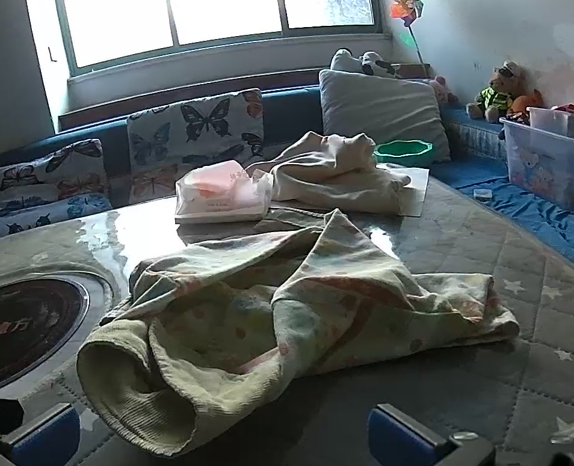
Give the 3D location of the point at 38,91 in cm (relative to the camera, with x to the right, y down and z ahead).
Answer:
(-118.6, -75.1, 190.0)

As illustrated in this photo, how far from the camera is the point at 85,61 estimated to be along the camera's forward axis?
8.419ft

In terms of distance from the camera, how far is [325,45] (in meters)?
2.75

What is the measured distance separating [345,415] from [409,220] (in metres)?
0.32

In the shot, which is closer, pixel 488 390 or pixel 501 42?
pixel 488 390

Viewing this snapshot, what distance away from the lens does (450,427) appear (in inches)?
9.19

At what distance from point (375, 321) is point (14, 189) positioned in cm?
196.4

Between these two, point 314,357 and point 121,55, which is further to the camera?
point 121,55

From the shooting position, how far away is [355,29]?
9.374 ft

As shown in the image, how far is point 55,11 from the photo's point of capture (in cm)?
234.8

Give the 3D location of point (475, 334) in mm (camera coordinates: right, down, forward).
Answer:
(139, 69, 300)

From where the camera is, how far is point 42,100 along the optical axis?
1.92 m

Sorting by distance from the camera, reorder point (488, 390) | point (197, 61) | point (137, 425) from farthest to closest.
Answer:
point (197, 61) → point (488, 390) → point (137, 425)

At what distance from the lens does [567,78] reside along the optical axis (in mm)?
1474

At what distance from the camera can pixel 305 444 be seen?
0.769 feet

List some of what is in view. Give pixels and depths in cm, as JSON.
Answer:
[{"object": "crumpled patterned garment", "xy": [283, 317], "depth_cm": 28.0}, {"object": "tissue pack", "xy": [223, 197], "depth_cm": 57.1}]

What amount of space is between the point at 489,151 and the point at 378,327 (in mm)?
1750

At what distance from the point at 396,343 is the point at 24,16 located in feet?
7.53
